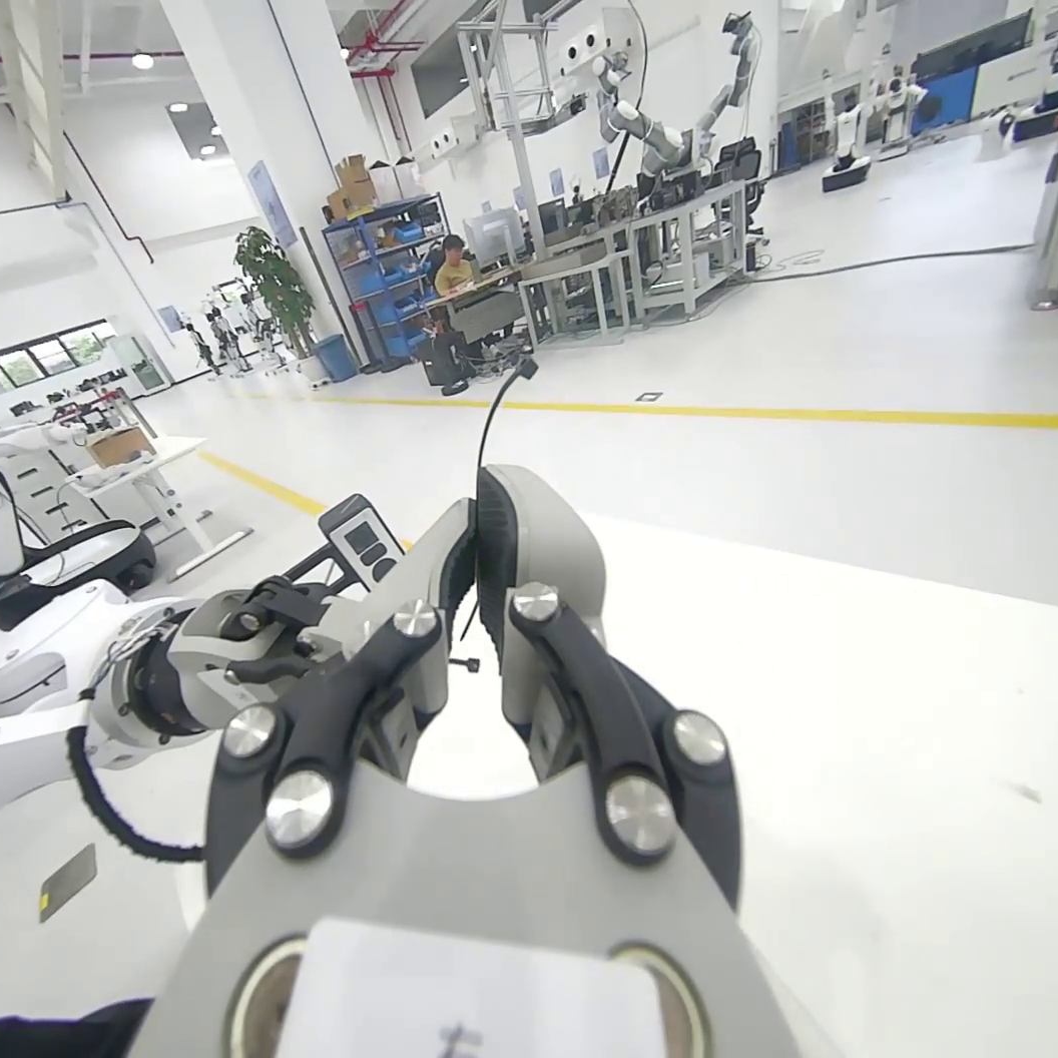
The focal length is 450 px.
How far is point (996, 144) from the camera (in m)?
4.12
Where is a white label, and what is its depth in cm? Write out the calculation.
Location: (376, 990)
Opposite edges: (295, 988), (655, 988)
Size in the image = 655 − 295 = 360 px
True size ≈ 3.7 cm
Depth = focal length × true size / size in the image = 450 × 3.7 / 360 = 4.6 cm
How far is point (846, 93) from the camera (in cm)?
487.3
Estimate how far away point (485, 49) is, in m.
3.48
